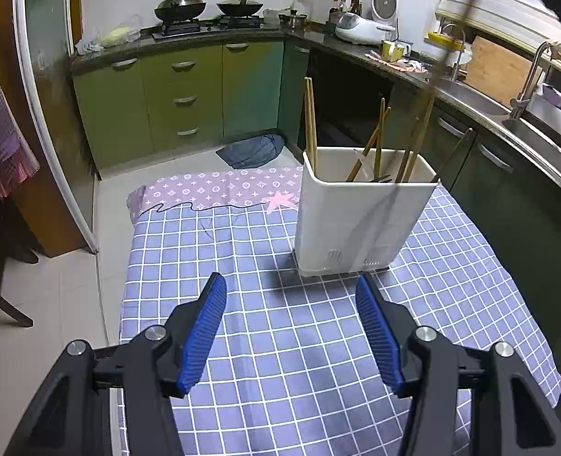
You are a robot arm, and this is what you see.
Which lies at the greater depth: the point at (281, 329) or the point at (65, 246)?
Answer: the point at (65, 246)
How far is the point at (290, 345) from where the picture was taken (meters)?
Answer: roughly 0.299 m
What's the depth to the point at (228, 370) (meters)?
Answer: roughly 0.273 m
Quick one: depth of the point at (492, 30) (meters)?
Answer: roughly 0.833 m
